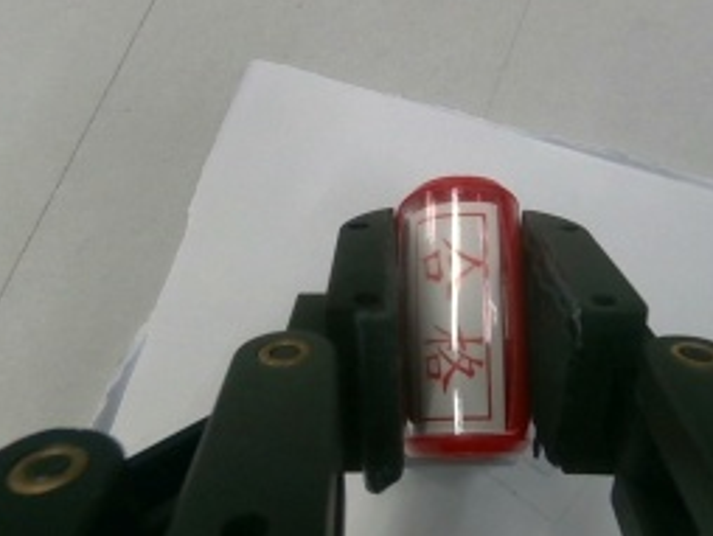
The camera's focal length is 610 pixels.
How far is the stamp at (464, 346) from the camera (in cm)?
10.5
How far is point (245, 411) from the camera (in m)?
0.069
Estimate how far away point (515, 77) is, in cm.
14.9
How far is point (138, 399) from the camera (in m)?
0.133
